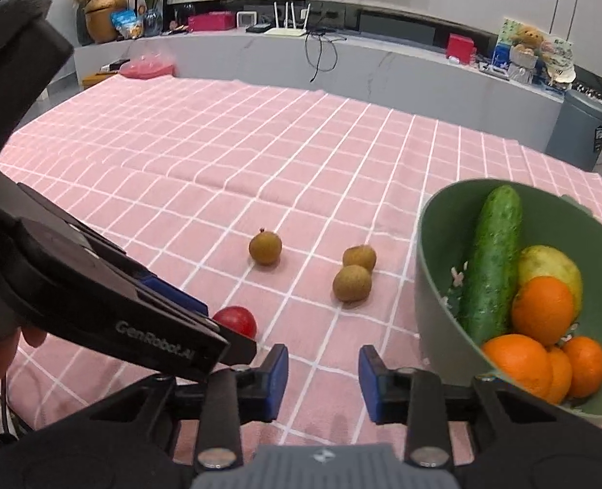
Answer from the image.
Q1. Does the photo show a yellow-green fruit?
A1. Yes.

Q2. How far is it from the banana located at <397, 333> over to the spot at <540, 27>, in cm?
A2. This photo doesn't show any banana.

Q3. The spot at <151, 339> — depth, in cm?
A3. Maybe 11.5 centimetres.

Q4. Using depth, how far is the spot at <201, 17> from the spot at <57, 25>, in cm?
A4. Somewhere around 126.5 centimetres.

